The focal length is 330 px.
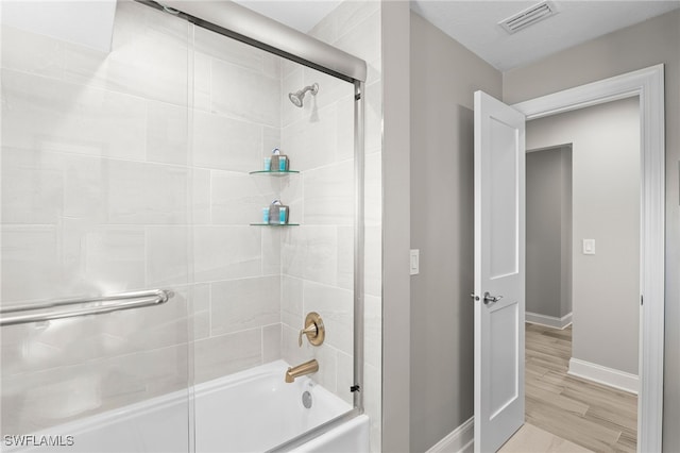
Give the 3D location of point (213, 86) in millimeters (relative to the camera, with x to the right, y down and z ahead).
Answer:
(-655, -721, 1702)

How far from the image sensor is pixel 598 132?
3014 millimetres

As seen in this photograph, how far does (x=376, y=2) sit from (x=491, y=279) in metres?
1.51

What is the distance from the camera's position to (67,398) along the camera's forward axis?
0.85m

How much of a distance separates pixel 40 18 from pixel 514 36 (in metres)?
2.15

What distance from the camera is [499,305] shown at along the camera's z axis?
77.0 inches

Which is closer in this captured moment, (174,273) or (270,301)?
(174,273)

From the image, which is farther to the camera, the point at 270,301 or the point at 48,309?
the point at 270,301

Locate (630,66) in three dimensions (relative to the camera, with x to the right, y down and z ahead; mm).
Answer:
(1605, -883, 1822)

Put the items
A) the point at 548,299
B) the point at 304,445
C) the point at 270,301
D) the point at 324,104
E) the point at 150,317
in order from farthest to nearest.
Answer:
the point at 548,299, the point at 270,301, the point at 324,104, the point at 304,445, the point at 150,317

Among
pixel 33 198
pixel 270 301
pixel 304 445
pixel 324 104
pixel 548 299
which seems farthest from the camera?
pixel 548 299

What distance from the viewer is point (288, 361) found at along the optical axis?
1833 millimetres

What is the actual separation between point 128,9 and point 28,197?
23.4 inches

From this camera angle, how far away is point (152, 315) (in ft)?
3.24

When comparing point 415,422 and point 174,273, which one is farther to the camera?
point 415,422

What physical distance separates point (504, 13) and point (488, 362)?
1.87 metres

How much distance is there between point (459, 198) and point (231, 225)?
4.41 feet

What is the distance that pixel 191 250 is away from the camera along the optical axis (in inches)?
42.3

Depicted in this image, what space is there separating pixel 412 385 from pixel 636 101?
10.2 ft

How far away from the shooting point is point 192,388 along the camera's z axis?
42.8 inches

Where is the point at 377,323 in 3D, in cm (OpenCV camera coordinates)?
(17, 43, 145)

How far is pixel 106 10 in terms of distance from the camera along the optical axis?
0.92 m

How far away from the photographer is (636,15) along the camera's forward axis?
1.73m
